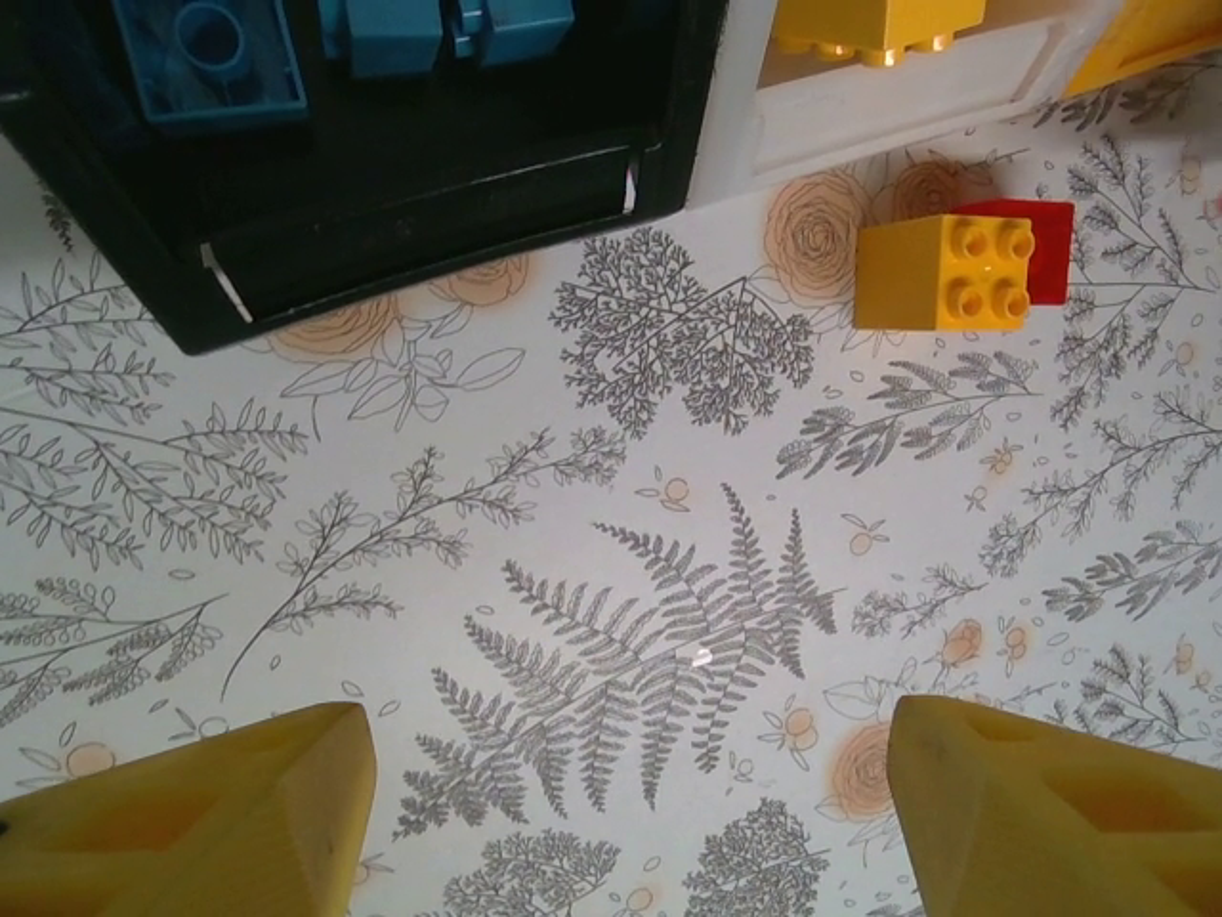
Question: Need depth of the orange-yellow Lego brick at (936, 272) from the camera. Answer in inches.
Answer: 8.0in

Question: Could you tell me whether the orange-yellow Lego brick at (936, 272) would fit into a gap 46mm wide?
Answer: yes

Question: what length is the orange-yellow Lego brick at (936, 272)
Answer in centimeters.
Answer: 4.7cm

